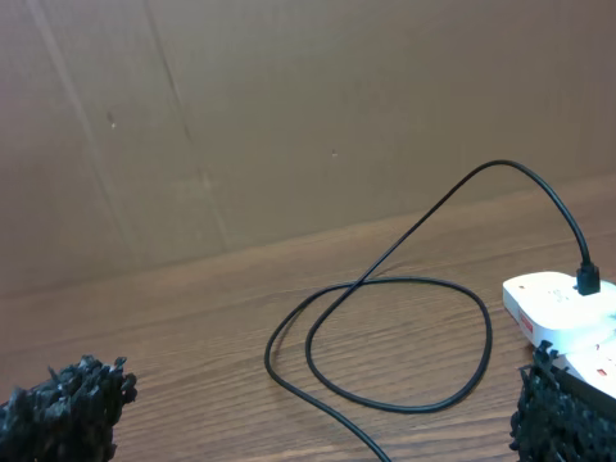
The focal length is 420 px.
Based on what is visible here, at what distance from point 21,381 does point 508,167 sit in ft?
2.250

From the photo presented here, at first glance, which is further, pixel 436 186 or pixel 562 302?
pixel 436 186

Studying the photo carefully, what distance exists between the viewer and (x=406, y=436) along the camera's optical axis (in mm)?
291

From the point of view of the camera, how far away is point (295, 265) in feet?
1.883

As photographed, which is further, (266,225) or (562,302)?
(266,225)

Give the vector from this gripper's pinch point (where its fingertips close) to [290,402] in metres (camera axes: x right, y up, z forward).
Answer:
(-0.018, -0.108, 0.253)

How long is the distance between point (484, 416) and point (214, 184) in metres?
0.474

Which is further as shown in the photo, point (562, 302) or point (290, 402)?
point (290, 402)

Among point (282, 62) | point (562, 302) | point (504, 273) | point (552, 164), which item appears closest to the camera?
point (562, 302)

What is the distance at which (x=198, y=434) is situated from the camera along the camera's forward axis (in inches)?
13.47

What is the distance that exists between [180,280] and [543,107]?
0.579 m

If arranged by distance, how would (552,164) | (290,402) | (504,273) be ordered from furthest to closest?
(552,164)
(504,273)
(290,402)

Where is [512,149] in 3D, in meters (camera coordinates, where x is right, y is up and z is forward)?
(0.300, 0.120, 0.598)

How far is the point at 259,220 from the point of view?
64.9 cm

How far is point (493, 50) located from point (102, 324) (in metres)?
0.637

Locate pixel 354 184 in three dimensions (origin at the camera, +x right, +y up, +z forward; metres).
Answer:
(0.071, 0.070, 0.623)

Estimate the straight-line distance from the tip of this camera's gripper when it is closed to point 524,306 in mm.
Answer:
273

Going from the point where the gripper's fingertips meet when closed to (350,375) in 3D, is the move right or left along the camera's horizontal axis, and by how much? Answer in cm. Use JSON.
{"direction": "right", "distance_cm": 3.4}

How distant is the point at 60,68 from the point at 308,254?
419mm

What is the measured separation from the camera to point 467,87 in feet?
1.859

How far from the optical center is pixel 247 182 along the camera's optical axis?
627mm

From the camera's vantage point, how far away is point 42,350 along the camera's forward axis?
1.741ft

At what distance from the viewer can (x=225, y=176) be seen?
62.4 centimetres

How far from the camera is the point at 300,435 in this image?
0.315 m

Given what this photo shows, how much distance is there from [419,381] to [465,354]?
0.048m

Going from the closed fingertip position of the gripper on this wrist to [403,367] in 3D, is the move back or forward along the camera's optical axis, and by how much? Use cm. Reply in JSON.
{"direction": "forward", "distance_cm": 25.6}

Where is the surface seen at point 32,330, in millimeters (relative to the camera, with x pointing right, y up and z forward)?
(-383, -139, 591)
